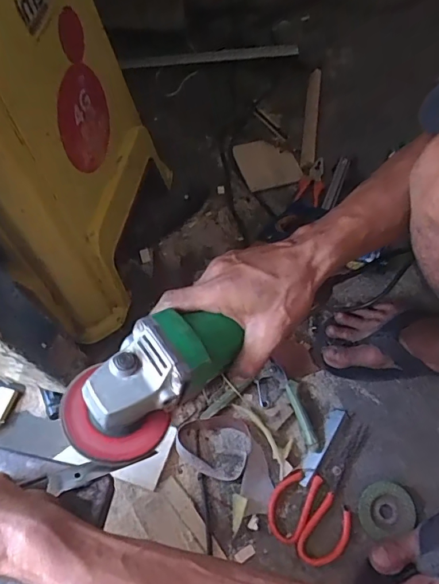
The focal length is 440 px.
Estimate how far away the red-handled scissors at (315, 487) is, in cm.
56.1
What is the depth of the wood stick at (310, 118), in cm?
88.6
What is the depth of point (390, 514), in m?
0.54
